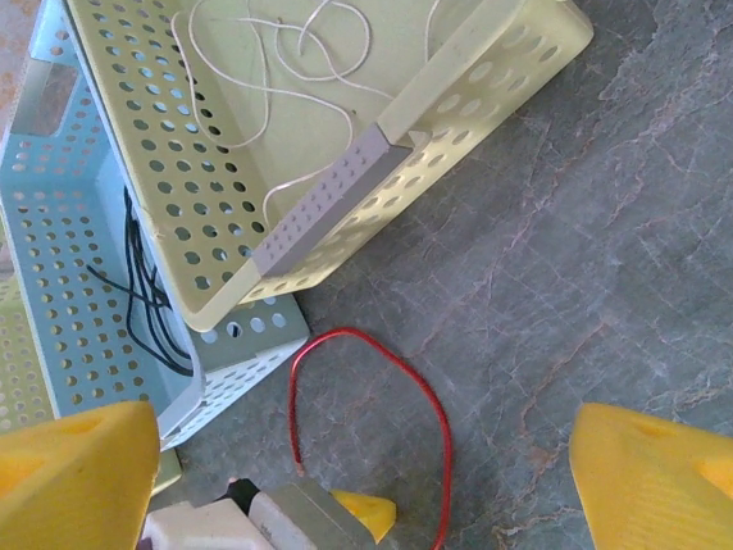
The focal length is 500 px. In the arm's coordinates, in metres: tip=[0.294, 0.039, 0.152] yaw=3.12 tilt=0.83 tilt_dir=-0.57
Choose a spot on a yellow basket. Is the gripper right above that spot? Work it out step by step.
Yellow basket: pixel (508, 27)
Going straight down, the gripper lands at: (604, 313)
Offset right in the image ≈ 0.000 m
Offset up in the image ≈ 0.086 m
Image right, in the arm's axes = (cos(yaw), sin(yaw)) = (cos(3.12), sin(3.12)) = (-1.000, 0.022)
Image up, in the arm's axes = (-sin(yaw), cos(yaw)) = (-0.022, -1.000)
Move = offset right · image right + offset up · image up = 0.000 · (-1.000, 0.022) + 0.086 · (-0.022, -1.000) = (-0.002, -0.086) m
Goal = tip + move = (0.294, 0.039) + (-0.002, -0.086) = (0.292, -0.047) m
Length of the move = √((-0.002)² + (-0.086)²) = 0.086 m
Lined up (within 0.02 m)? 0.086 ≥ 0.02, so no
